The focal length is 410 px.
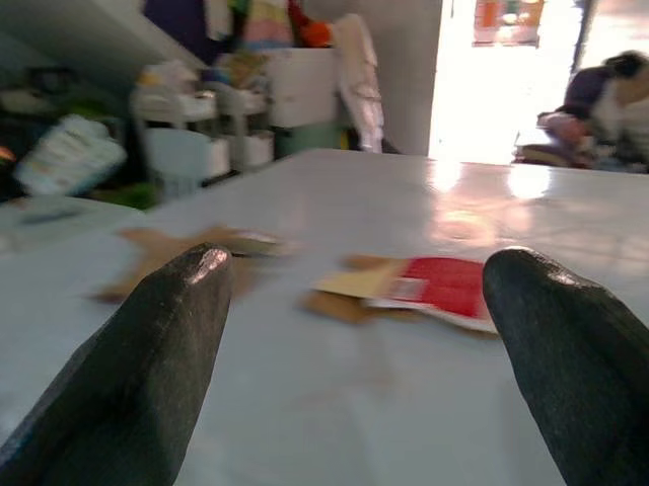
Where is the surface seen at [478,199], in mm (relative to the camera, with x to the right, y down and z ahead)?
(219, -52, 587)

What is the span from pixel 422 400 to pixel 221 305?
174 millimetres

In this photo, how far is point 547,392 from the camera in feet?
0.25

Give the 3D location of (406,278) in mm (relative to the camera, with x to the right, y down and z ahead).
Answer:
(66, 34, 331)

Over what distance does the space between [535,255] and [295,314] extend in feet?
0.77

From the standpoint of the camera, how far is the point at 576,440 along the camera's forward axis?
2.73 inches

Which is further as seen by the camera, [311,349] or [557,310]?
[311,349]

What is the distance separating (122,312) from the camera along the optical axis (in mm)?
70

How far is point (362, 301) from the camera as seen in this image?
0.32 metres

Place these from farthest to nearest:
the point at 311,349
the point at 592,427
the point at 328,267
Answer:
the point at 328,267 → the point at 311,349 → the point at 592,427

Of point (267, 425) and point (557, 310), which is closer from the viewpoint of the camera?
point (557, 310)

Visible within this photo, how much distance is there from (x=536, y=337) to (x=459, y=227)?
1.371ft

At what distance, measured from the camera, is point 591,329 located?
6.8cm

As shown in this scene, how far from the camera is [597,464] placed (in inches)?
2.57

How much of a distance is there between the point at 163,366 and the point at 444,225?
45.6cm

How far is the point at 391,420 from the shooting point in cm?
21.7

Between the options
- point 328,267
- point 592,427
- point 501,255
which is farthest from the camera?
point 328,267

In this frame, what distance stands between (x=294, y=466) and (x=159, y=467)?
0.15 meters

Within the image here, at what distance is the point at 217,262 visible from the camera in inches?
3.67

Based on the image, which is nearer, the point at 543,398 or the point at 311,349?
the point at 543,398

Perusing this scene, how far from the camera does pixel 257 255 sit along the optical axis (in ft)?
1.32

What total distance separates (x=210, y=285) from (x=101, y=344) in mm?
25

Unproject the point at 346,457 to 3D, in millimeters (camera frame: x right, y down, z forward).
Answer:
(11, 107, 199)
